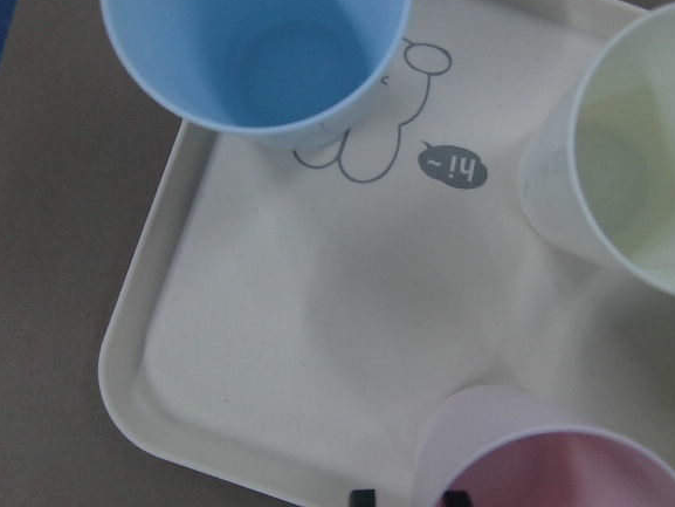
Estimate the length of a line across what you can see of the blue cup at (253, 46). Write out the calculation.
Actual size ~ 7.0 cm
Endpoints: (114, 46), (397, 46)
Size in pixels = 397 - 114 = 283 px
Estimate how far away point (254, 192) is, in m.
0.22
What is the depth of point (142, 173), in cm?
21.9
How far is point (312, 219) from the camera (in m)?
0.22
